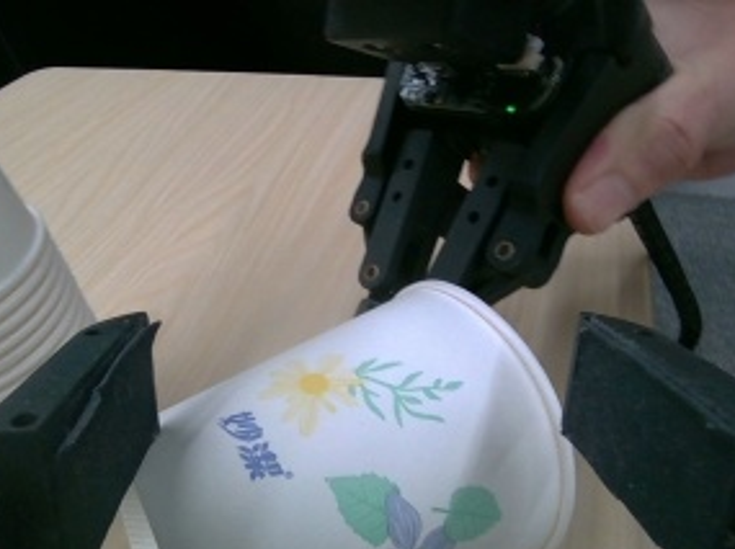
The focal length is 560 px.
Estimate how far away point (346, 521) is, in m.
0.10
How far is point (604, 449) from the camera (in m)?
0.08
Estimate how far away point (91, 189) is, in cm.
40.1
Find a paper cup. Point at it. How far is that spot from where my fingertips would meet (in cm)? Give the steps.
Where the fingertips would meet: at (352, 346), depth ~ 11.4 cm
Paper cup: at (354, 480), depth ~ 9.6 cm
Forward = object depth - fingertip depth = 9.6 - 11.4 = -1.8 cm
Right of the fingertips ~ -0.1 cm
Down from the fingertips ~ 2.2 cm
Distance = sqrt(forward**2 + right**2 + down**2) = sqrt((-1.8)**2 + (-0.1)**2 + 2.2**2) = 2.8 cm
